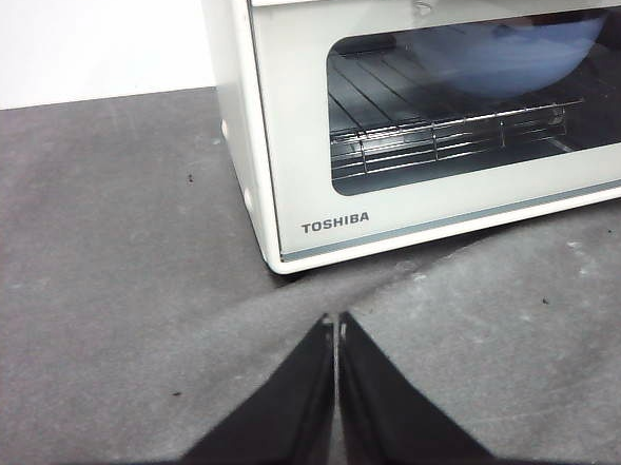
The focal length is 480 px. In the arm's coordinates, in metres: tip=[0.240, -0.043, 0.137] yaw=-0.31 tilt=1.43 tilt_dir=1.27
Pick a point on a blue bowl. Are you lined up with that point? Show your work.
Blue bowl: pixel (503, 59)
Where the gripper would land, going straight down: below the image
Offset right in the image ≈ 0.106 m
Offset up in the image ≈ 0.220 m
Image right, in the arm's axes = (cos(yaw), sin(yaw)) = (cos(-0.31), sin(-0.31)) = (0.952, -0.305)
Image up, in the arm's axes = (-sin(yaw), cos(yaw)) = (0.305, 0.952)
Move = offset right × image right + offset up × image up = 0.106 × (0.952, -0.305) + 0.220 × (0.305, 0.952) = (0.168, 0.177) m
New position = tip + move = (0.240, -0.043) + (0.168, 0.177) = (0.408, 0.134) m
Length of the move = √(0.168² + 0.177²) = 0.244 m
Lined up (within 0.02 m)? 0.244 ≥ 0.02, so no
